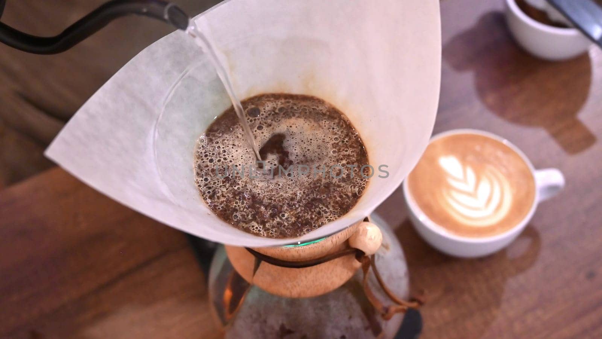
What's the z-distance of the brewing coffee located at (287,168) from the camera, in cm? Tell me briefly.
37cm.
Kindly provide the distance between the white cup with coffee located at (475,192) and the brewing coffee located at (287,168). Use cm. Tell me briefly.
Straight line: 18cm.
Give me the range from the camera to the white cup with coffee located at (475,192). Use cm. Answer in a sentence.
The depth is 49cm.
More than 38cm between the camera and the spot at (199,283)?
yes
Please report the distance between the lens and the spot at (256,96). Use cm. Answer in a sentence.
The spot at (256,96) sits about 39cm away.
